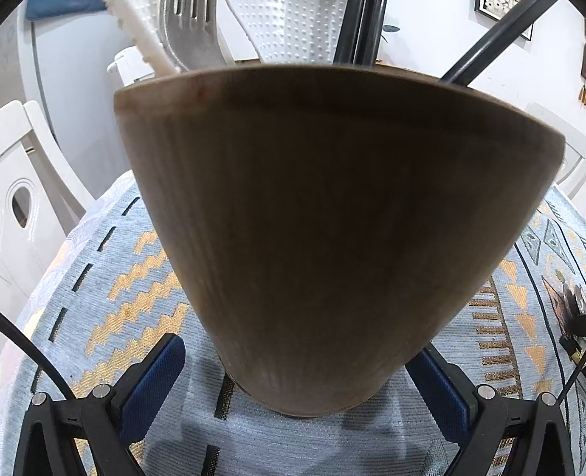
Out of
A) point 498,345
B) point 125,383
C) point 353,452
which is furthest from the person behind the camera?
point 498,345

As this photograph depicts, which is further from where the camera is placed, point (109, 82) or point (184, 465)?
point (109, 82)

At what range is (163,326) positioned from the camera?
0.435 ft

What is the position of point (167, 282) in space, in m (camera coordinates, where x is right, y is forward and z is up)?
(-0.082, 0.157, -0.027)

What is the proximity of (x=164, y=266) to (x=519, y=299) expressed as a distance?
0.263m

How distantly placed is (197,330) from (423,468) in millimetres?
135

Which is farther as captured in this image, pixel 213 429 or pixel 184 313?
pixel 184 313

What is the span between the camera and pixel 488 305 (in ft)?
0.468

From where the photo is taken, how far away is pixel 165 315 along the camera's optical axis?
138mm

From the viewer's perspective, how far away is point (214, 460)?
0.262 ft

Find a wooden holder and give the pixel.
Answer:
(329, 231)

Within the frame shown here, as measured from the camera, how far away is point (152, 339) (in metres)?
0.125

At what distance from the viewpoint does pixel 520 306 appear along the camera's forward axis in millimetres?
138

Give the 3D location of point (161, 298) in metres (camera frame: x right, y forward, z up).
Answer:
(-0.081, 0.147, -0.036)

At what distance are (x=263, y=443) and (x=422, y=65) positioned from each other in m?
0.910

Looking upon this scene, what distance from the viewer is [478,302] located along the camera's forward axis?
145mm

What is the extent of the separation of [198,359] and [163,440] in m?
0.047

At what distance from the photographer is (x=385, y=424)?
0.304ft
